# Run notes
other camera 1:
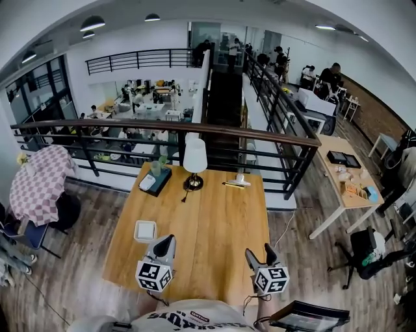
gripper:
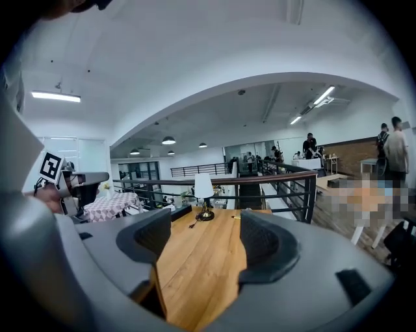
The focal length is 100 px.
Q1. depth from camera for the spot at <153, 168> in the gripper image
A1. 6.81 m

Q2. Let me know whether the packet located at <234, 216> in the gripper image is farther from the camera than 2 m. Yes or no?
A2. No

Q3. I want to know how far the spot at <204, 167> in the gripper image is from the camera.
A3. 6.96 m

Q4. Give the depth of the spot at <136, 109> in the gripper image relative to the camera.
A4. 1.77 m

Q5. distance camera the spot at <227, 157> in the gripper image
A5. 6.29 m

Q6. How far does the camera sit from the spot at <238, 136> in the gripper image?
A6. 5.67 m

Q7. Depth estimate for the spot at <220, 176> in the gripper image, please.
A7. 6.60 m

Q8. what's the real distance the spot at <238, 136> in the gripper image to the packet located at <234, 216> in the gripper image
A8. 5.61 m

